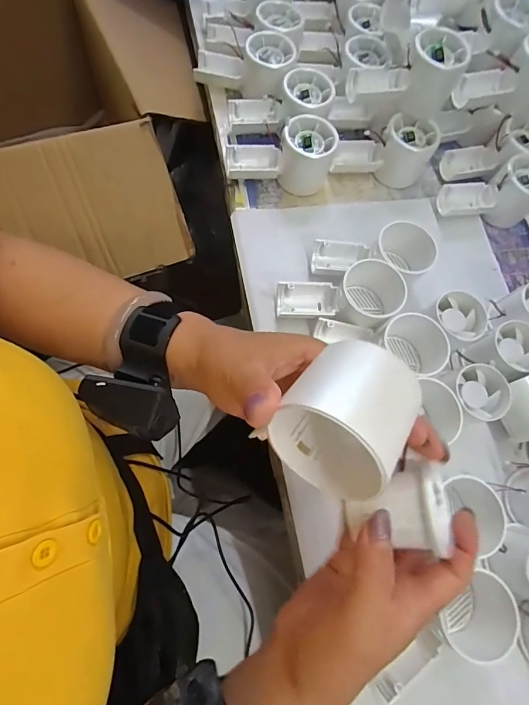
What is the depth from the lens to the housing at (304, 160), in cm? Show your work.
Edges: (307, 114), (307, 196)
Actual span parallel to the image plane: about 8.9 cm
Span in the image = 196 - 114 = 82 px
Focal length: about 390 px
Depth = focal length * actual span / span in the image = 390 * 8.9 / 82 = 42.3 cm
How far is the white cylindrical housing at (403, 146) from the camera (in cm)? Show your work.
Edges: (412, 116), (393, 189)
Actual span parallel to the image plane: about 8.5 cm
Span in the image = sqrt((412 - 393)^2 + (189 - 116)^2) = 75 px
Depth = focal length * actual span / span in the image = 390 * 8.5 / 75 = 44.2 cm
